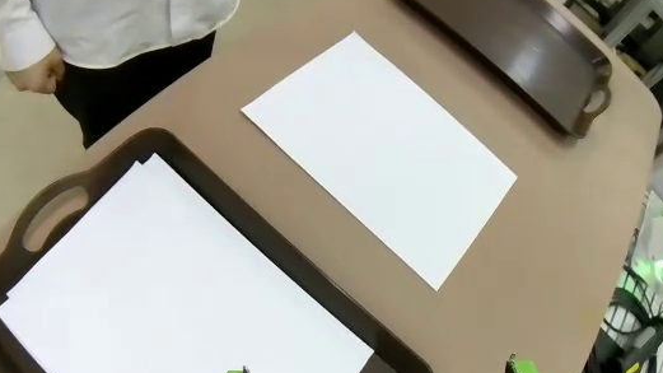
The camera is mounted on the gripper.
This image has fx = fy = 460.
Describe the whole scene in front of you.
I'm looking down at a brown table with a blank white sheet of paper lying in the middle. A dark brown tray holding more white paper is at the lower left, and another dark brown tray, which looks empty, is at the upper right. Someone in a white top and dark bottoms stands by the table at the upper left, and there are some cables and other clutter at the right edge.
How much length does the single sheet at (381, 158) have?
Best guess, 11.7in.
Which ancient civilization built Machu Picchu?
The Inca.
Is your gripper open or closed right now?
It's open.
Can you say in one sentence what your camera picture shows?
It shows a brown table with white paper on it and two dark brown trays, one of them holding more paper, with a person standing beside the table.
